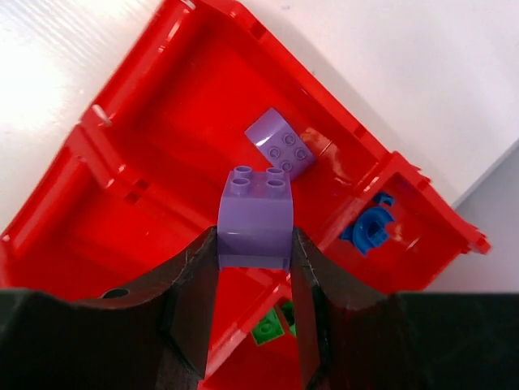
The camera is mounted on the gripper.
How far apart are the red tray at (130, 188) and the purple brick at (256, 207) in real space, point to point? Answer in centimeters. 9.0 cm
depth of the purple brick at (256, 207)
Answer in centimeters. 14.4 cm
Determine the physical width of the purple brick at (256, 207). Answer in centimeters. 3.3 cm
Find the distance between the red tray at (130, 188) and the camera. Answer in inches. 7.5 in
